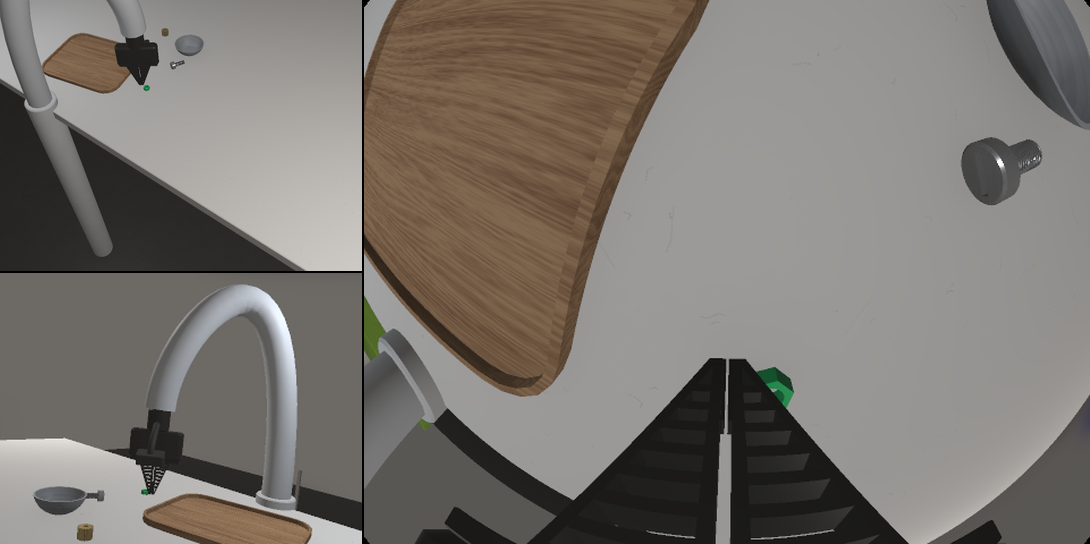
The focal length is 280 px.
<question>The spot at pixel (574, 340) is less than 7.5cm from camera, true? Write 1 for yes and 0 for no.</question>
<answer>0</answer>
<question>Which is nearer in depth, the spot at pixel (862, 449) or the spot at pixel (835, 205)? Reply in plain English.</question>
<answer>That would be the spot at pixel (835, 205).</answer>
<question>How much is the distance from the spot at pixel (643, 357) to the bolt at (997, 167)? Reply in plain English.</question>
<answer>Roughly 14.2cm.</answer>
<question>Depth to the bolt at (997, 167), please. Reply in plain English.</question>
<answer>I'd say 5.4cm.</answer>
